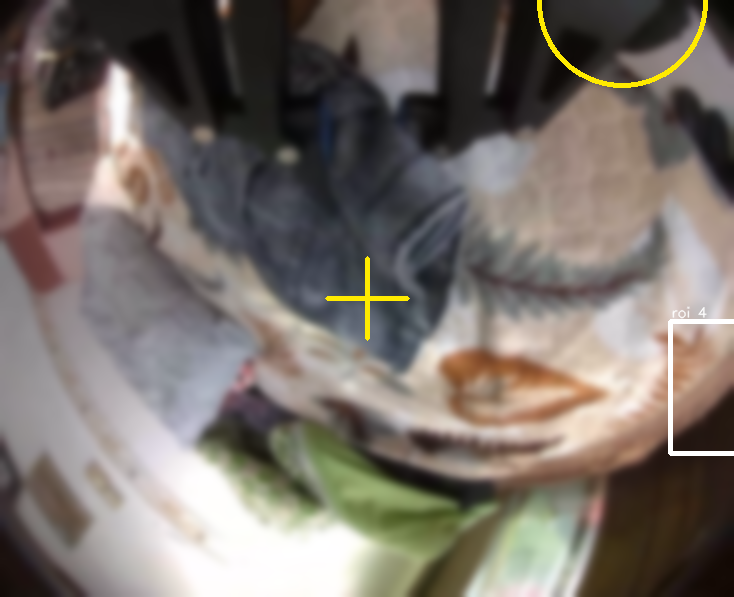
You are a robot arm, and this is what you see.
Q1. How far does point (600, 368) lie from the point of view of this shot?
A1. Approximately 15 centimetres.

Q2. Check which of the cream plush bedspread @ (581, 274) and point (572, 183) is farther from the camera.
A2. It's the cream plush bedspread @ (581, 274).

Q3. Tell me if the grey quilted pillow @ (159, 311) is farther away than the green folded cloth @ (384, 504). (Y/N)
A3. Y.

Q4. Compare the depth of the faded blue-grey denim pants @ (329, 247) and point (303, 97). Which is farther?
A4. Farther: the faded blue-grey denim pants @ (329, 247)

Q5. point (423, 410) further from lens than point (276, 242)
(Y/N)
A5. Y.

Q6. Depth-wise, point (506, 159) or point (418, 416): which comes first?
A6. That's point (506, 159).

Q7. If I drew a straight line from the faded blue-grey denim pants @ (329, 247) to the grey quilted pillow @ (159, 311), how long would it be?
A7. It's about 50 centimetres.

